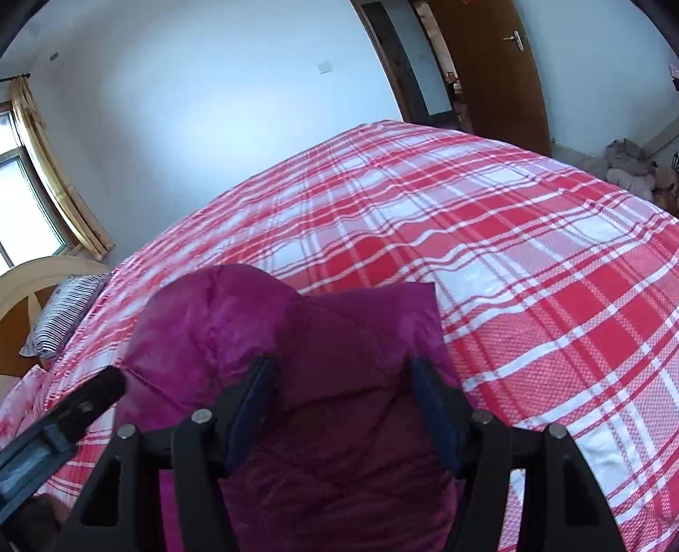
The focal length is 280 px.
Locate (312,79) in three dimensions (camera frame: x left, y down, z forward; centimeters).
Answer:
(20.0, -148.9, 170.0)

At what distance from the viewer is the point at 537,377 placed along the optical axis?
0.12 meters

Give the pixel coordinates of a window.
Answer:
(14, 210)

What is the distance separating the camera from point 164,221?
2.01 meters

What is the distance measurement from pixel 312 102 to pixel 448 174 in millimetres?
1873

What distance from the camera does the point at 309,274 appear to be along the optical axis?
1.039 ft

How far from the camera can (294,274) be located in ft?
1.08

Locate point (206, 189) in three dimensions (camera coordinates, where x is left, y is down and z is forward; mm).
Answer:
(1073, -711, 1977)

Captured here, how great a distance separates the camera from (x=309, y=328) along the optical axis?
12.5 centimetres

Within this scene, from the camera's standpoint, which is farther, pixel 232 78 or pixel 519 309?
pixel 232 78

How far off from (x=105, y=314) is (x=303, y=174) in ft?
2.49

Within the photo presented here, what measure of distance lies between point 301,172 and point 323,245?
0.49 m

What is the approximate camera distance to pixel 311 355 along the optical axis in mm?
116

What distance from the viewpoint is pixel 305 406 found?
104 mm

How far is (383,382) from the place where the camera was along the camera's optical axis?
0.11 meters

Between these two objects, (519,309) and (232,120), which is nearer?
(519,309)

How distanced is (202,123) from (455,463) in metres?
2.33

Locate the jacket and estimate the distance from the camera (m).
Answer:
(311,345), 0.119 m

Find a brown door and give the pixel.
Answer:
(495, 61)

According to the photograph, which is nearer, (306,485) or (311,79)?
(306,485)
